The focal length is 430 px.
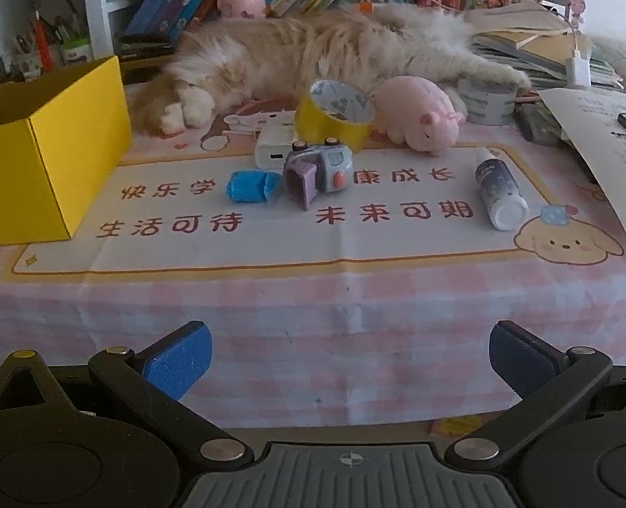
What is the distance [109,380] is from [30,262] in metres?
0.322

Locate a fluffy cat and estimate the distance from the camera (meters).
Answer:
[323, 48], 0.550 meters

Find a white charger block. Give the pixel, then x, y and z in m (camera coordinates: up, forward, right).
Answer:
(272,146), at (0.104, 0.411, -0.040)

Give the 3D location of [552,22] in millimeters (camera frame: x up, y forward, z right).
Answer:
(370, 544, 382)

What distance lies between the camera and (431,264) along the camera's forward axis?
29.9 cm

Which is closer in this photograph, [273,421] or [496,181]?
[496,181]

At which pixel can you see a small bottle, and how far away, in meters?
(500,187), 0.320 meters

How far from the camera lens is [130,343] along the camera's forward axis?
0.301 meters

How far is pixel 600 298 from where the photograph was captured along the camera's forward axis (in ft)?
0.882

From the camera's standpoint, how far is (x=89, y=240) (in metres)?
0.341

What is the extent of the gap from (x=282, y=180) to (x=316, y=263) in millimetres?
123

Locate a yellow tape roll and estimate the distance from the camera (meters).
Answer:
[332,115], 0.428 meters

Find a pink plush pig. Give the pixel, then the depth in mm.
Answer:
[422,112], 397 mm

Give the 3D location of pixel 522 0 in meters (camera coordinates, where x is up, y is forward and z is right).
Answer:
(0.481, 0.648, 0.395)

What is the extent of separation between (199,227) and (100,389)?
0.921 ft

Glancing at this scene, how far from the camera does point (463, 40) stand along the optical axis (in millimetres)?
551

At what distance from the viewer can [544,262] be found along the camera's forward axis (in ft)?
0.954

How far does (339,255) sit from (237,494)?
267mm

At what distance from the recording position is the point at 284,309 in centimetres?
27.9

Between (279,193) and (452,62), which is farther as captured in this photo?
(452,62)

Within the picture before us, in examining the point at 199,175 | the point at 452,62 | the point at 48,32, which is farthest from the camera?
the point at 48,32

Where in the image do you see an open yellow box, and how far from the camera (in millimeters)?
[12, 161], 287 millimeters

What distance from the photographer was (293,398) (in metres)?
0.337
